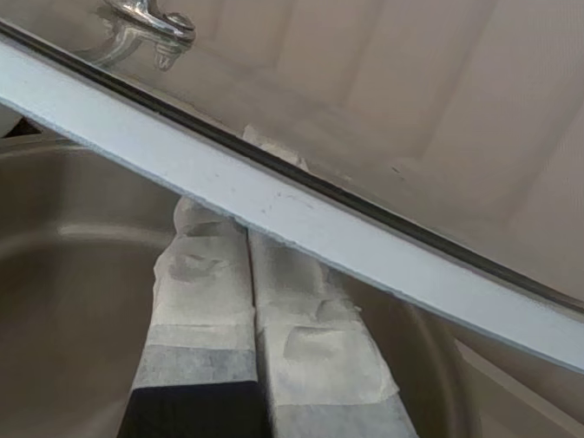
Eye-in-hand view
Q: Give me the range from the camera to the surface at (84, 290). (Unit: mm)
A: 361 millimetres.
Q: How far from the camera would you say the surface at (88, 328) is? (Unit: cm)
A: 34.9 centimetres.
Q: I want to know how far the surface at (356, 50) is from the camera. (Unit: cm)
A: 43.9 centimetres.
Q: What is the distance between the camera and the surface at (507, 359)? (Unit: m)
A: 0.441 metres.
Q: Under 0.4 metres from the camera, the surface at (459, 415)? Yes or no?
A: Yes.
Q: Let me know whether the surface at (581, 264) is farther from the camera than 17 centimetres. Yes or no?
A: Yes.
